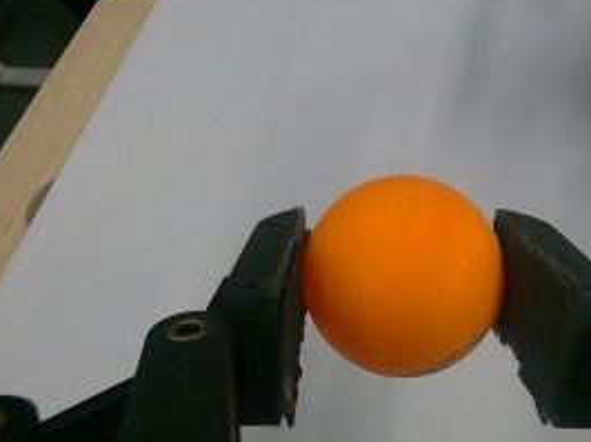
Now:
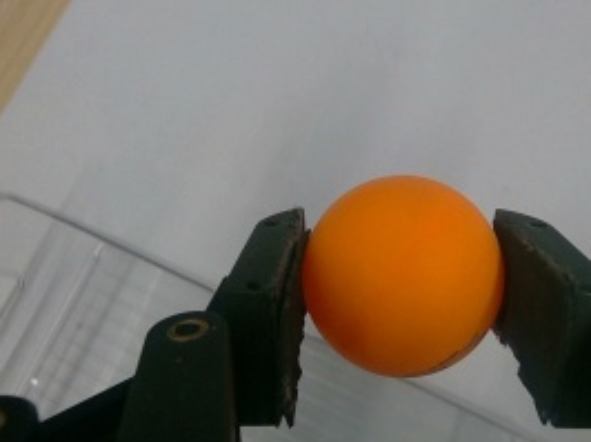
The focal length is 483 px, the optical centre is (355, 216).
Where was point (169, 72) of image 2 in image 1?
out of view
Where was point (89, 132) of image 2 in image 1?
out of view
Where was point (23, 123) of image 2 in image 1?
out of view
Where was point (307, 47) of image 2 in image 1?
out of view
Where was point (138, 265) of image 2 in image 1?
out of view
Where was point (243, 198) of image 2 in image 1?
out of view
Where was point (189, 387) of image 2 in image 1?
on the gripper
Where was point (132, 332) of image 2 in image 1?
out of view
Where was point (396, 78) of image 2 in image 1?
out of view
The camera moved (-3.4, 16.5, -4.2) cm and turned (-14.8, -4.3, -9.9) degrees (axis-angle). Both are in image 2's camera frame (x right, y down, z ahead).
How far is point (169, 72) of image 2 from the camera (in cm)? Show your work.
In image 1: out of view, so can't triangulate
Depth by eye: about 30.7 cm
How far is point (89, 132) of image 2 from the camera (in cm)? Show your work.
In image 1: out of view, so can't triangulate
Depth by eye: about 30.6 cm
